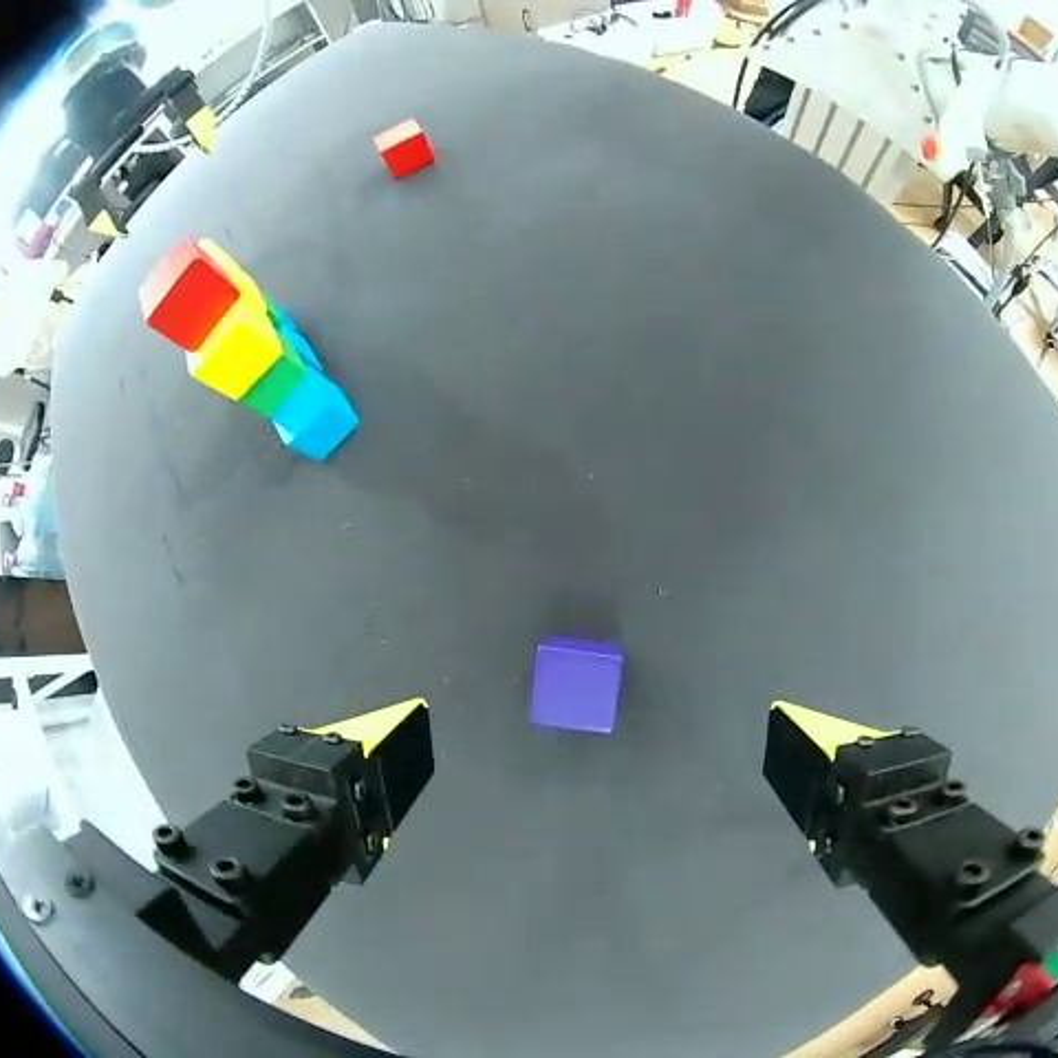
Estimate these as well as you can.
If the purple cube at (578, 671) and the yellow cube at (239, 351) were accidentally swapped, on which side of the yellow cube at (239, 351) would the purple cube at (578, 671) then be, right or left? Left.
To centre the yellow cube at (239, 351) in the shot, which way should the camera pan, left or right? Left.
